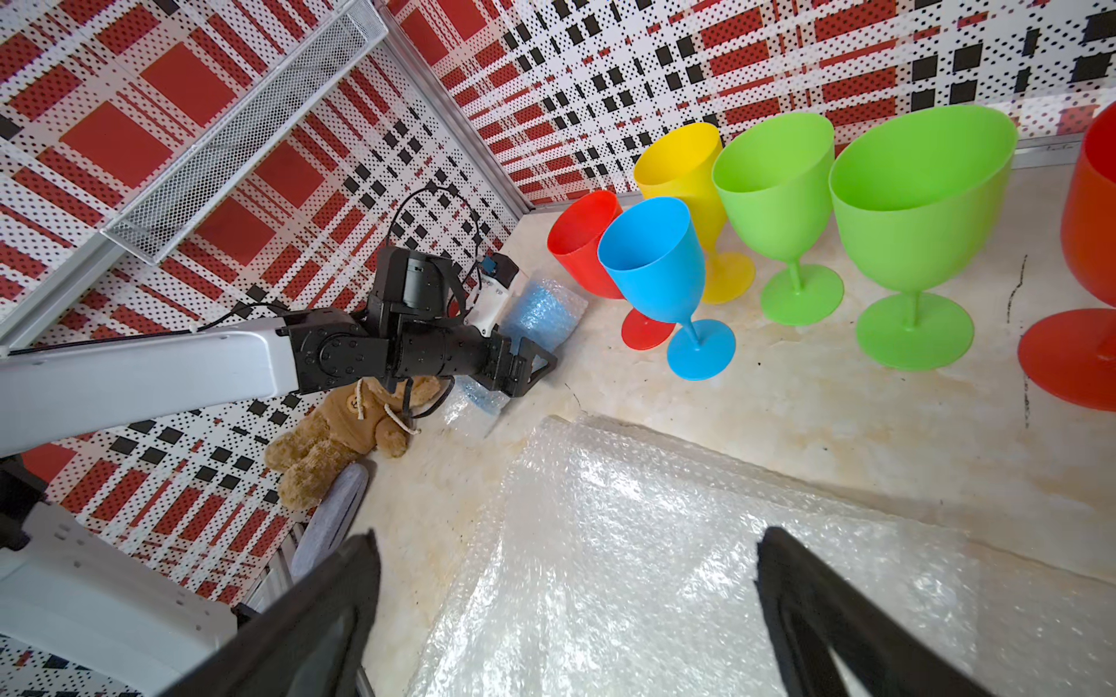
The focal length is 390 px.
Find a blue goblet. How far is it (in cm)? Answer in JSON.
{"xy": [672, 265], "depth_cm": 31.2}
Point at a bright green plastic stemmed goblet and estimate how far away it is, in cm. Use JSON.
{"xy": [773, 165], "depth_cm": 33.6}
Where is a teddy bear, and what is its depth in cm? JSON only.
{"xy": [350, 427], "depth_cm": 63.8}
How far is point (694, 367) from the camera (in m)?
0.43
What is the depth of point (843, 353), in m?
0.35
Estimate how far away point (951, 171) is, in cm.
24.6
